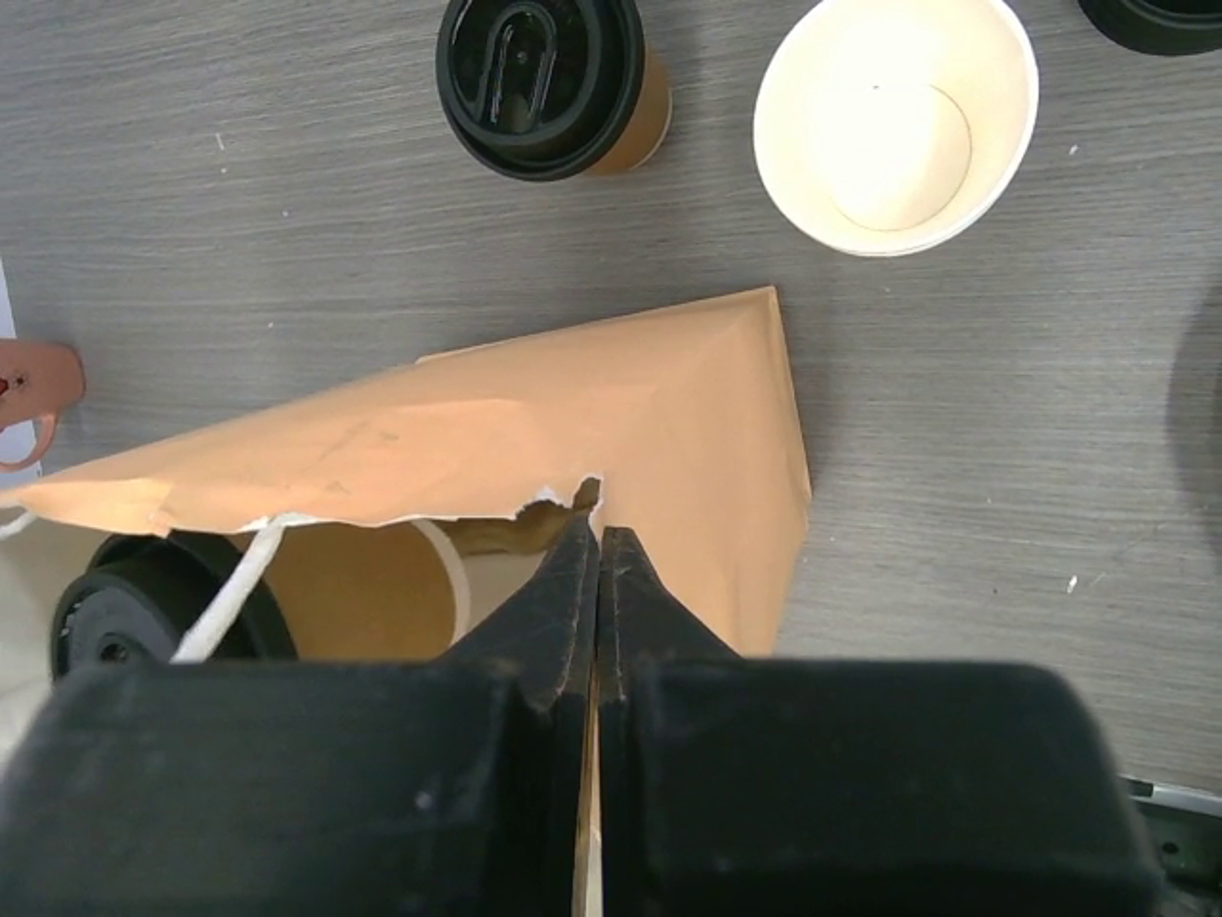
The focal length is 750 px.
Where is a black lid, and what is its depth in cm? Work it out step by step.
Location: (541, 77)
Endpoints: (440, 90), (638, 90)
Apparent size = 638 − 440 = 198 px
True size ≈ 8.0 cm
Distance from the camera = focal length × true size ÷ apparent size = 750 × 8.0 ÷ 198 = 30.3 cm
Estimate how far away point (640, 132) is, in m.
0.331
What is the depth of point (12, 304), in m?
0.583
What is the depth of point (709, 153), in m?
0.369
